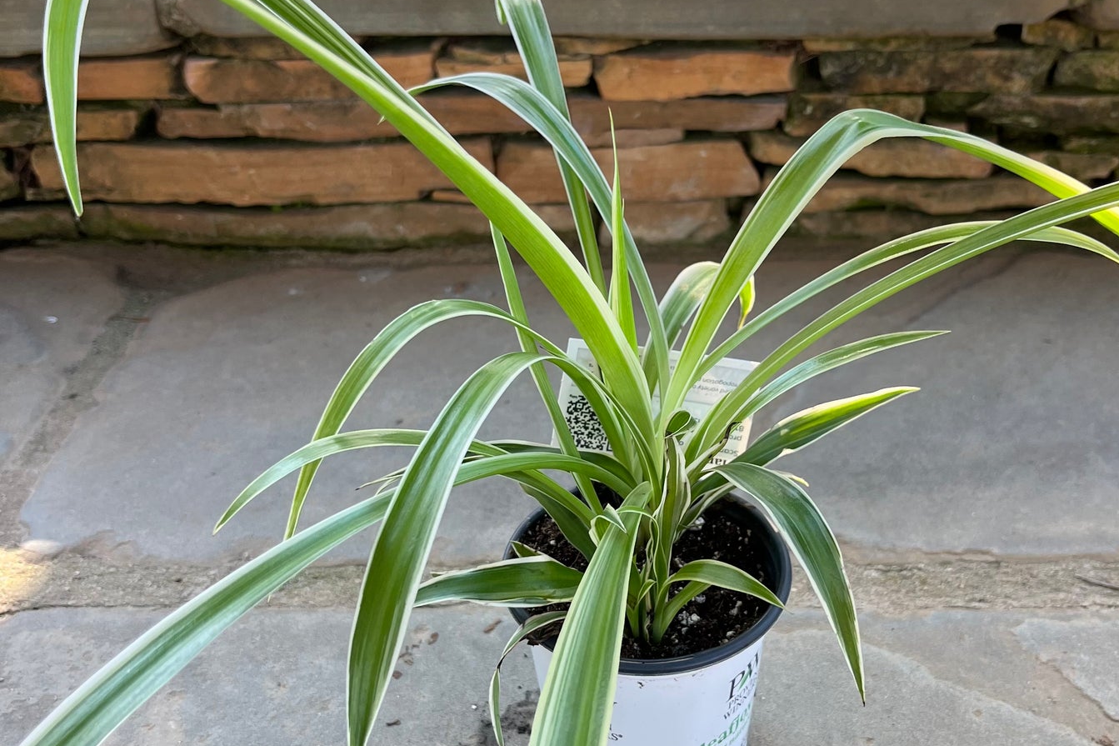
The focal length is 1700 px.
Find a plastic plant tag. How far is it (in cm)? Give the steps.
Position in the image: (692, 403)
Edges: (560, 400), (750, 420)
Size in pixels = sqrt((750 - 560)**2 + (420 - 400)**2) = 191 px
Actual size ~ 7.6 cm
Depth = focal length * actual size / size in pixels = 1700 * 7.6 / 191 = 67.6 cm
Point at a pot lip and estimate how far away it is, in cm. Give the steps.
Position in the image: (716, 650)
Edges: (517, 623), (789, 590)
Size in pixels = sqrt((789 - 517)**2 + (623 - 590)**2) = 274 px
Actual size ~ 9.9 cm
Depth = focal length * actual size / size in pixels = 1700 * 9.9 / 274 = 61.4 cm
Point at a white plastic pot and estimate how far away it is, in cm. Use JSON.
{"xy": [685, 711], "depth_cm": 62.9}
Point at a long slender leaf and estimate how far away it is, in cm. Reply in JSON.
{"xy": [412, 546], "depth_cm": 50.7}
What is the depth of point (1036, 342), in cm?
96.6
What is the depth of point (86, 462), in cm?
88.7
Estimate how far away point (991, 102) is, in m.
0.980
